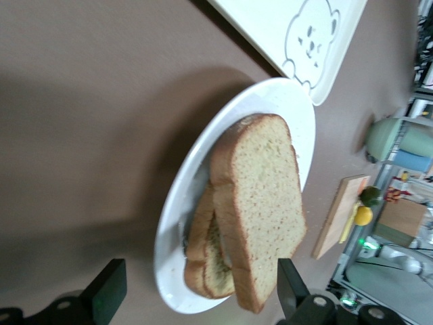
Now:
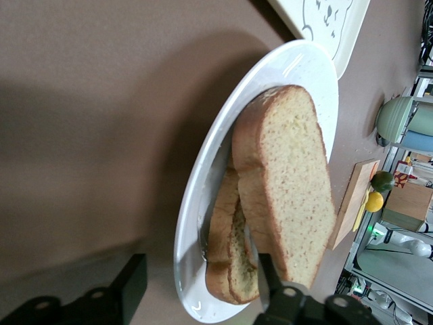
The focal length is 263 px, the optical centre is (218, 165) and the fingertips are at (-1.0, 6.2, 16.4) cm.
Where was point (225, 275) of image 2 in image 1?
[200, 272]
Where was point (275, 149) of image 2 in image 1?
[246, 169]
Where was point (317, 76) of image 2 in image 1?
[293, 104]
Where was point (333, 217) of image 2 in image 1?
[303, 228]
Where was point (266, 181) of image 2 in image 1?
[236, 195]
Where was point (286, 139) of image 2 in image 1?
[259, 160]
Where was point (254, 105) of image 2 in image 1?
[231, 131]
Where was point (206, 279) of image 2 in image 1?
[184, 275]
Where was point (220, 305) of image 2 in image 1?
[195, 299]
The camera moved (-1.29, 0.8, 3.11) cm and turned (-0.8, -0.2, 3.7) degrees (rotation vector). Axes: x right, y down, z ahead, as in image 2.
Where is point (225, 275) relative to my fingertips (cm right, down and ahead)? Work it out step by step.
In image 1: (200, 272)
Lens distortion: small
Without the rotation = (200, 272) rotated by (0.8, 0.2, -3.7) degrees = (208, 269)
Disparity in x = 208 - 225 = -17 px
Pixels from centre = 208 - 218 = -10 px
Depth = (focal length * move right - pixels from centre * move ahead) / disparity = (263 * (-1.29) - (-10) * 3.11) / (-17) = (-339.27 - (-31.1)) / (-17) = -308.17 / (-17) = 18.1 cm
Right of the camera = (x - centre x) * depth / focal length = (225 - 218) * 18.1 / 263 = 0.5 cm
Down from the camera = (y - centre y) * depth / focal length = (275 - 165) * 18.1 / 263 = 7.6 cm
From the fingertips = (right, down, depth) - fingertips = (0.5, 7.6, 18.1) - (-1.0, 6.2, 16.4) = (1.5, 1.4, 1.7) cm
Between the fingers? no
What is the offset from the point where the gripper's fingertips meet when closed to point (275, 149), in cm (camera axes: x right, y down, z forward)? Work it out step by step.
In image 1: (246, 169)
Lens distortion: small
Without the rotation = (246, 169) rotated by (0.8, 0.2, -3.7) degrees = (247, 163)
Disparity in x = 247 - 275 = -28 px
Pixels from centre = 247 - 218 = 29 px
Depth = (focal length * move right - pixels from centre * move ahead) / disparity = (263 * (-1.29) - 29 * 3.11) / (-28) = (-339.27 - 90.19) / (-28) = -429.46 / (-28) = 15.3 cm
Right of the camera = (x - centre x) * depth / focal length = (275 - 218) * 15.3 / 263 = 3.3 cm
Down from the camera = (y - centre y) * depth / focal length = (149 - 165) * 15.3 / 263 = -0.9 cm
From the fingertips = (right, down, depth) - fingertips = (3.3, -0.9, 15.3) - (-1.0, 6.2, 16.4) = (4.3, -7.1, -1.1) cm
Between the fingers? no
